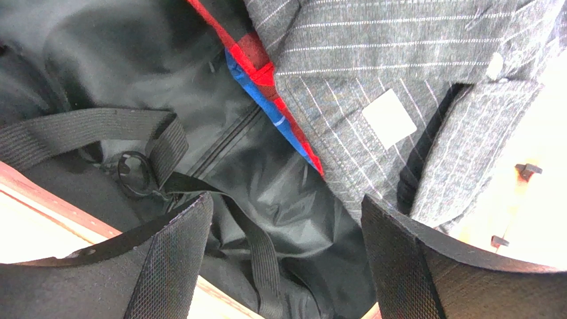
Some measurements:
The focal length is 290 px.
Determine whether the straps at (79, 132) or the surface at (491, 212) is closer to the camera. Answer: The straps at (79, 132).
From this vantage point, how far off is the surface at (127, 255)? A rough figure will do. Answer: 3 inches.
depth of the surface at (337, 216)
A rough figure will do. Answer: 13 inches.
The surface at (127, 255) is how far from the straps at (79, 132)? A rough figure will do. Answer: 6 inches.
How far does the surface at (111, 30) lie from the point of view of this shot? A rough figure will do. Answer: 8 inches.
What is the direct line distance between the surface at (537, 163) and the surface at (430, 297)? A rough figure will do. Answer: 25 inches.
Taking the surface at (321, 216) as the closer one, how much farther is the surface at (537, 163)? A rough figure will do. Answer: 9 inches.
